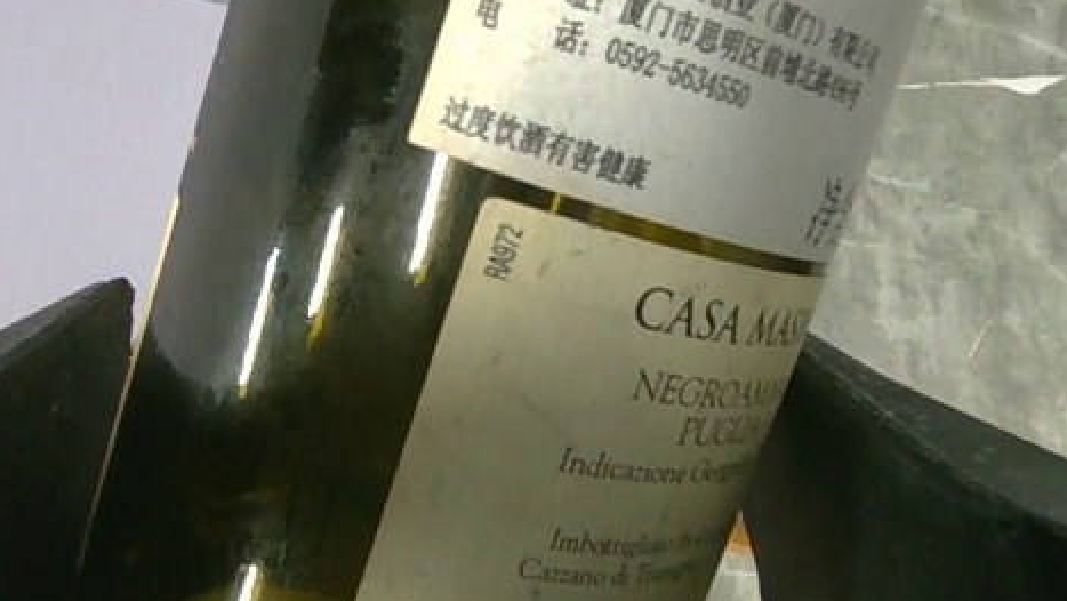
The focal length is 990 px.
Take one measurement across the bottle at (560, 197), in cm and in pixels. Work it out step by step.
Physical size ~ 6.4 cm
Opposite edges: (207, 96), (824, 273)
Size in the image = sqrt((824 - 207)**2 + (273 - 96)**2) = 642 px
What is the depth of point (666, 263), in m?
0.087
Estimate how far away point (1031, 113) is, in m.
0.380
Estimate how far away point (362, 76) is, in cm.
8.7
